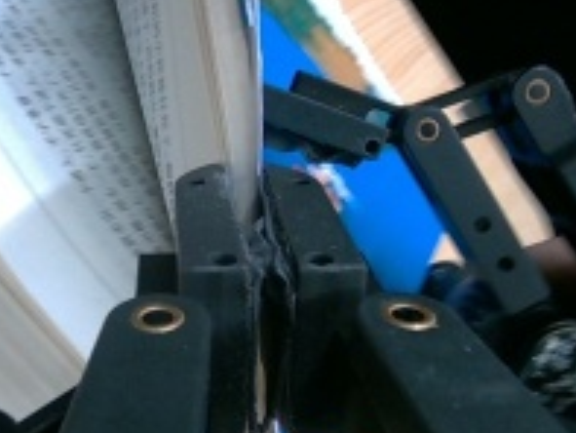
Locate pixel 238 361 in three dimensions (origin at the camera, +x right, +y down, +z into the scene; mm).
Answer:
(-7, 20, 87)

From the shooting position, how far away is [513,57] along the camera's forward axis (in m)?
0.499

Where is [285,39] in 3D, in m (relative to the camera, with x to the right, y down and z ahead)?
(-0.003, -0.087, 0.318)

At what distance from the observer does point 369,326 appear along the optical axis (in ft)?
0.256

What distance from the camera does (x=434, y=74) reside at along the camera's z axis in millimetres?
449

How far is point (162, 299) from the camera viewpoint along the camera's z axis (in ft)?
0.261

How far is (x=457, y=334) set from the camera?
0.076 m

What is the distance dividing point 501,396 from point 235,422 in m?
0.038

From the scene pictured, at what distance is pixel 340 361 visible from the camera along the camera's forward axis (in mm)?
87

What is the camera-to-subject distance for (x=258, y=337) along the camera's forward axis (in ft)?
0.316

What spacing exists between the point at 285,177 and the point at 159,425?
0.069 m

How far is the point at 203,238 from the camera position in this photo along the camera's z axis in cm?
9.4

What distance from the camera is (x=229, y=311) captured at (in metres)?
0.086

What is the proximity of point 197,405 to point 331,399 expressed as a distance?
0.031 m

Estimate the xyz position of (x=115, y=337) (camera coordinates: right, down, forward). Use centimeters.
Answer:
(-2.0, 1.4, 7.1)
